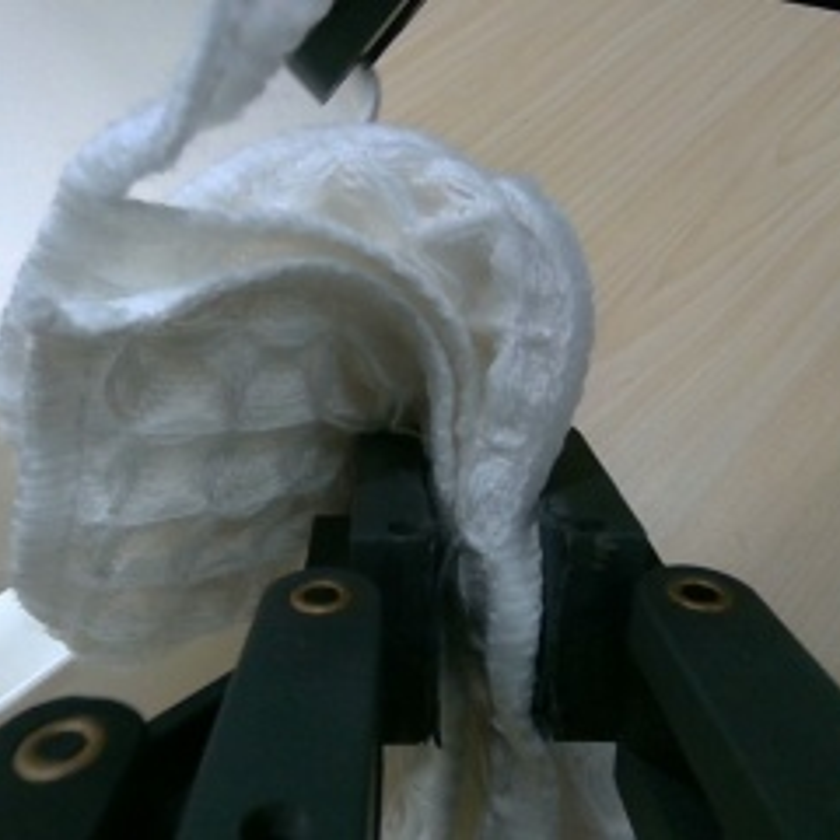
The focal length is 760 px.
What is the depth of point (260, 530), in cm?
10.2
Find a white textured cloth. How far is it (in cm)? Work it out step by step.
Location: (337, 295)
Edges: (11, 442), (573, 408)
Apparent span = √((573 - 11)² + (442 - 408)²) = 563 px
Actual span ≈ 6.4 cm
Distance = focal length · actual span / apparent span = 760 · 6.4 / 563 = 8.6 cm
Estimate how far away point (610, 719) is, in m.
0.08
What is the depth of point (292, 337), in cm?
9.0
